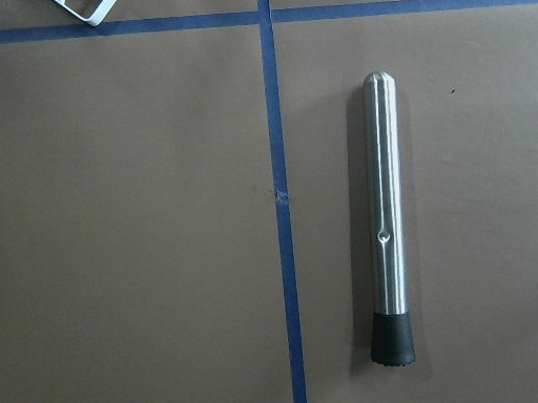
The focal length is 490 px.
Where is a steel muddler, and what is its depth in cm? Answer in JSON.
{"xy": [388, 226], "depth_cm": 34.7}
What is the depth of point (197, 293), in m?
0.356
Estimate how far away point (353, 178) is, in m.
0.364
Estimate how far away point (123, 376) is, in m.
0.351
